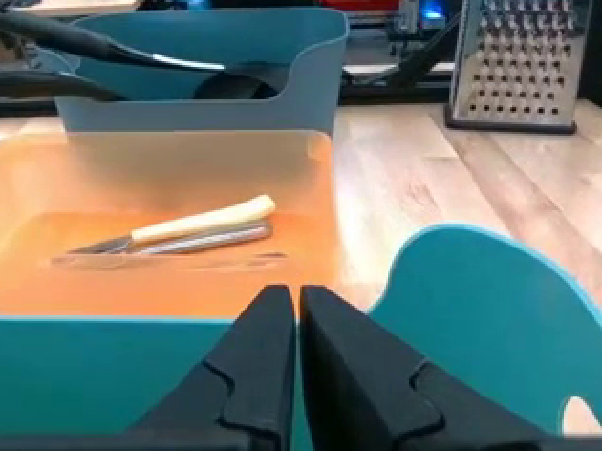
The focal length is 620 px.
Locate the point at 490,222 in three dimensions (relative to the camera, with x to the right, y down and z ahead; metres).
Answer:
(0.143, -0.002, 0.488)

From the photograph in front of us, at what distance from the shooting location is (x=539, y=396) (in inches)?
7.85

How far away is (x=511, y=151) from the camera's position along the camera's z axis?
61.6cm

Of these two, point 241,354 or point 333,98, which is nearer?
point 241,354

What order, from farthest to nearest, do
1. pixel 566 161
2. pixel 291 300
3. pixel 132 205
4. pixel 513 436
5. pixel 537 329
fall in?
pixel 566 161
pixel 132 205
pixel 537 329
pixel 291 300
pixel 513 436

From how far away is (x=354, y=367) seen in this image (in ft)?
0.241

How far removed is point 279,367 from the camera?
0.074 meters

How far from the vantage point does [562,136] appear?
2.144ft

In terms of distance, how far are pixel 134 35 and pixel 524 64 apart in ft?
1.299

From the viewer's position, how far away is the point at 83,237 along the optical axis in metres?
0.462

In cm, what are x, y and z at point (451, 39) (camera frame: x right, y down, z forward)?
(17.3, -21.6, 73.1)

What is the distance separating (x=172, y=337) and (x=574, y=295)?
0.144 metres

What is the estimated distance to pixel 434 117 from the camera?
2.309ft

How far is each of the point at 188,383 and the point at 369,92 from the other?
2.326ft

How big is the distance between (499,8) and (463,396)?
638 mm

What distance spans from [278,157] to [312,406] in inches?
15.93

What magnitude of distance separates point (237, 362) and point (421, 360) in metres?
0.022

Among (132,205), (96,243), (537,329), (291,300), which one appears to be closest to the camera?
(291,300)

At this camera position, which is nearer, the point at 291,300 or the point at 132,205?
the point at 291,300

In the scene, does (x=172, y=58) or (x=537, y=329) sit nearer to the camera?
(x=537, y=329)

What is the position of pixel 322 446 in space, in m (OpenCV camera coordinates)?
(0.003, 0.031, 0.089)

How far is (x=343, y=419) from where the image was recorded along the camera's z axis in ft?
0.251

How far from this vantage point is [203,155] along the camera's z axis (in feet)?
1.602
